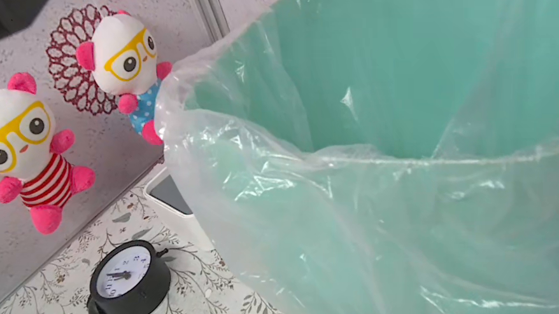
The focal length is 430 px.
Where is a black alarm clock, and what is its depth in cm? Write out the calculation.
Location: (129, 282)
Opposite edges: (90, 280), (169, 286)
Span in pixels = √((169 − 90)² + (286 − 280)²) = 79 px
Actual span ≈ 9.7 cm
Depth = focal length × actual span ÷ span in pixels = 430 × 9.7 ÷ 79 = 52.8 cm
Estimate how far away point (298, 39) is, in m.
0.317
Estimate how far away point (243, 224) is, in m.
0.187
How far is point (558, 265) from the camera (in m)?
0.140
